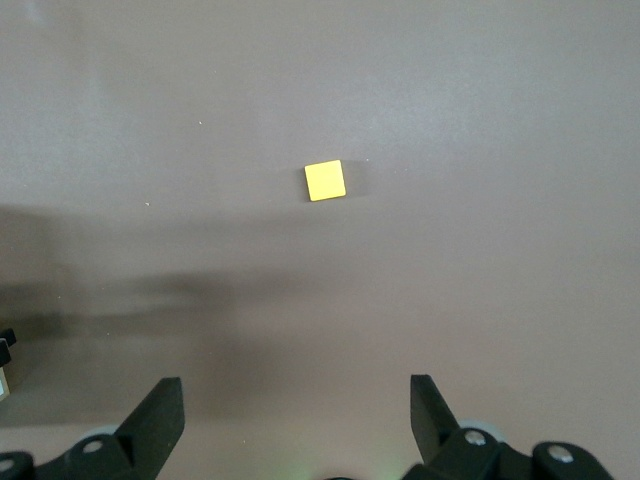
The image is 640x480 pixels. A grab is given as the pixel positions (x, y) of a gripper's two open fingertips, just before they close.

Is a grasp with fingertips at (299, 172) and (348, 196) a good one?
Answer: Yes

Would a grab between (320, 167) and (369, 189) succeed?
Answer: No

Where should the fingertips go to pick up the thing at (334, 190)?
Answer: [[302, 184], [350, 175]]

